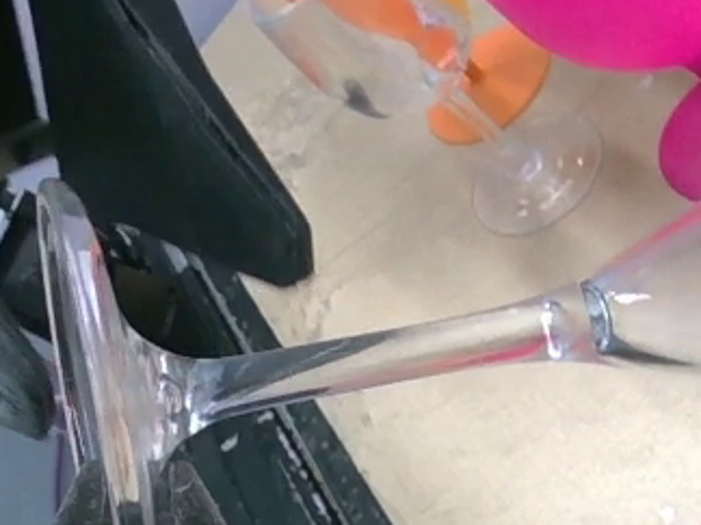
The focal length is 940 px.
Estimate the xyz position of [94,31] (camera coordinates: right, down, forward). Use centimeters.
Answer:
(-5.2, -4.7, 19.0)

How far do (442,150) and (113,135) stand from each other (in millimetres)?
375

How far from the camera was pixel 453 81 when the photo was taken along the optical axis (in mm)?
426

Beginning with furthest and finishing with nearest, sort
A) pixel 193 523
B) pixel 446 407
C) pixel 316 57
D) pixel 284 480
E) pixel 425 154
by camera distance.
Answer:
pixel 425 154
pixel 284 480
pixel 446 407
pixel 316 57
pixel 193 523

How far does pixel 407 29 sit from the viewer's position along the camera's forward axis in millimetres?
395

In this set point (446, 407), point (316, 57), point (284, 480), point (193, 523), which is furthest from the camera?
point (284, 480)

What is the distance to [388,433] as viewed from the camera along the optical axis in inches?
19.07

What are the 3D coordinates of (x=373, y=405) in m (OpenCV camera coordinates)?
(0.010, 0.075, 0.501)

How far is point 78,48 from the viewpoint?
0.637 ft

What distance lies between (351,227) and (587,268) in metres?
0.16

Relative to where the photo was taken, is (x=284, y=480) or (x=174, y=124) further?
(x=284, y=480)

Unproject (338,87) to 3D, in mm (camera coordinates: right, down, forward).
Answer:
(-7, -72, 410)

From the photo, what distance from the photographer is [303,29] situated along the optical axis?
383mm

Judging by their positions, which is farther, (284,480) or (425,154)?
(425,154)

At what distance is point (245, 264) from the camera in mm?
188

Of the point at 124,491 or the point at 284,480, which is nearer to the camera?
the point at 124,491

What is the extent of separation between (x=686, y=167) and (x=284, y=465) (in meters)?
0.24

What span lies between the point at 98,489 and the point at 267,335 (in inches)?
18.30

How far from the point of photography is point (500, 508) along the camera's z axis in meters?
0.42

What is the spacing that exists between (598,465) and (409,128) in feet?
0.82

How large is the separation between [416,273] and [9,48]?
1.108 feet

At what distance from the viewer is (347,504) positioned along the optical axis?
478 millimetres

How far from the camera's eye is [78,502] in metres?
0.11
